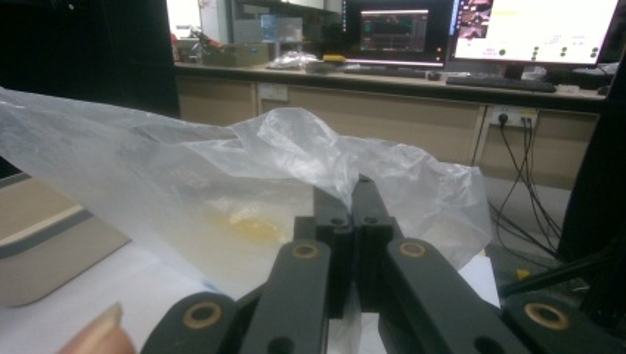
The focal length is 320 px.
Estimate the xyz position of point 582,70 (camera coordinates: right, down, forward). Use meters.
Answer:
(1.252, -0.497, 1.478)

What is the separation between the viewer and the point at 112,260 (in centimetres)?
44.6

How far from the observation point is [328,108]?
171.5cm

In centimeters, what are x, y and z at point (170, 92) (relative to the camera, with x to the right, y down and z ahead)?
(-67.5, -40.3, 151.9)

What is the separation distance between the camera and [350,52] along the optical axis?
1.96 metres

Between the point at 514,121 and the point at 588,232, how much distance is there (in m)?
0.54

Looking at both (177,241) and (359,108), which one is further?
(359,108)

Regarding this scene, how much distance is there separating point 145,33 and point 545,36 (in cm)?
176.9

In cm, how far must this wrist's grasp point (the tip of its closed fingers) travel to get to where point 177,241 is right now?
10.8

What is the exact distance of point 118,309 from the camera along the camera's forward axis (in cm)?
36.4

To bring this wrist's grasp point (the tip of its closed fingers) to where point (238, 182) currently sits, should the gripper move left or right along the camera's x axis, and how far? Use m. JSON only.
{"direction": "left", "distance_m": 0.047}

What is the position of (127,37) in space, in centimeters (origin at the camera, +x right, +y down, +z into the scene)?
(-77.1, -58.3, 132.9)

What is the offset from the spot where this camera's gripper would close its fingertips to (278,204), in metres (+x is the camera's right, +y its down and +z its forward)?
(-0.026, 0.007, 0.050)

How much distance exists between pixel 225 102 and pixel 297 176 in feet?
5.95

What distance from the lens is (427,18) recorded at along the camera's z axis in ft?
5.64

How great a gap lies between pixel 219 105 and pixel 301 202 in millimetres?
1843

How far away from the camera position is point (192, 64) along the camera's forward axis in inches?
66.38

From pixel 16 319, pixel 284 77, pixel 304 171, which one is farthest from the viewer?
pixel 284 77

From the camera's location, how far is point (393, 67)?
1.90 meters

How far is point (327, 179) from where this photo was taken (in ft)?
0.45

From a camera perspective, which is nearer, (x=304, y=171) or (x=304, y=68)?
(x=304, y=171)

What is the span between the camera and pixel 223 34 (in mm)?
2476

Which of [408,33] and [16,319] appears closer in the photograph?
[16,319]

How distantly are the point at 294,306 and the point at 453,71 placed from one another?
196.2 cm

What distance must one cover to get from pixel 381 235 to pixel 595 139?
1.31 metres

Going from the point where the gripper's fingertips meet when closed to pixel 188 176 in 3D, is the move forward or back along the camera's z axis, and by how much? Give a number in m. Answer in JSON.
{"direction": "forward", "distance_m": 0.058}

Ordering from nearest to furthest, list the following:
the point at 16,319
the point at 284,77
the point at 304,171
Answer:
the point at 304,171 < the point at 16,319 < the point at 284,77
